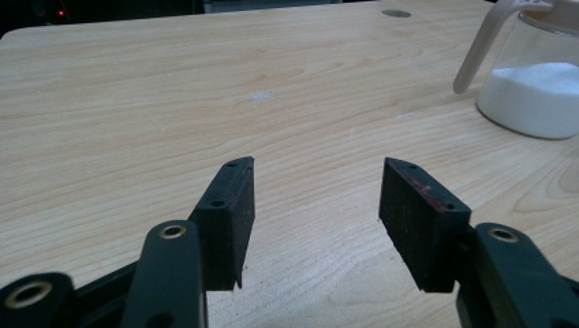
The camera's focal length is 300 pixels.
Input: Range to the spot at pixel (283, 62)?
Output: 32.6 cm
Input: Tell me how far into the scene the spot at pixel (540, 209) sits, measured from the camera.
Output: 17.6 cm
Input: Need depth of the spot at pixel (60, 171) from the camera.
Output: 18.6 cm
Input: the camera and the spot at pixel (176, 142) less than 52 cm apart? Reply YES or NO.
Output: YES
Input: Of the spot at pixel (546, 161) and the spot at pixel (295, 283), which one is farther from the camera?
Output: the spot at pixel (546, 161)
